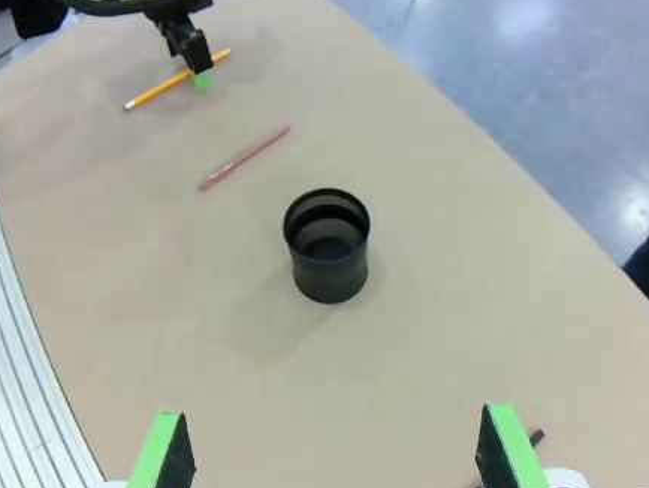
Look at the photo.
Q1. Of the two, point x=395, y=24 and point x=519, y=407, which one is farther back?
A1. point x=395, y=24

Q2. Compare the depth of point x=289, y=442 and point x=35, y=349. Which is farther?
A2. point x=35, y=349

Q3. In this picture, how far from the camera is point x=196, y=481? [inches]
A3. 19 in

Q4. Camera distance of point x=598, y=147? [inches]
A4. 73 in

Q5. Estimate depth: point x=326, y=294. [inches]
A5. 22 in

